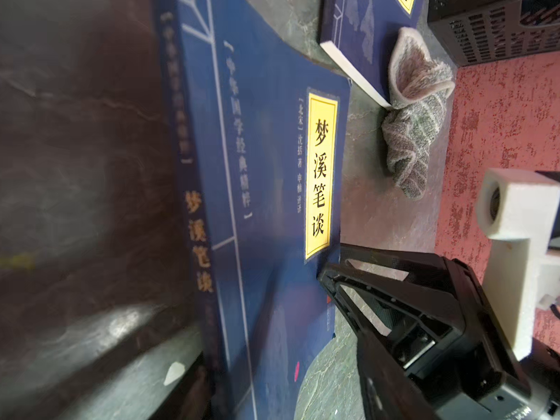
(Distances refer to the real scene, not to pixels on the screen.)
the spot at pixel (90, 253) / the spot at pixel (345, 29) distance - 17.3 centimetres
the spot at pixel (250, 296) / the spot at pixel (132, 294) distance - 4.4 centimetres
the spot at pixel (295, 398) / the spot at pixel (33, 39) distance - 19.4 centimetres
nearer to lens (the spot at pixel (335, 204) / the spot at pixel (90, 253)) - the spot at pixel (90, 253)
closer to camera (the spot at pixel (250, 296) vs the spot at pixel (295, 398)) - the spot at pixel (250, 296)
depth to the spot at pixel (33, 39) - 6.5 centimetres
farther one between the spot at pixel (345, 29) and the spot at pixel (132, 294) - the spot at pixel (345, 29)
